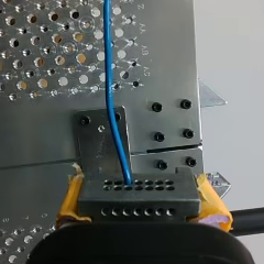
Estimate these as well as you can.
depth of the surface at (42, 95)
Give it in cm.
It's 32.6 centimetres away.
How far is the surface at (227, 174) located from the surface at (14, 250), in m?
Somewhere around 0.251 metres.
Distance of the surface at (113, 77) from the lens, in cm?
I'd say 32.7 centimetres.
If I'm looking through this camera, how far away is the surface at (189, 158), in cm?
About 34.1 centimetres.
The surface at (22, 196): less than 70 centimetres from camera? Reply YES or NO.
YES
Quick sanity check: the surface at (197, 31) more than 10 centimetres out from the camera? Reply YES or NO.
YES
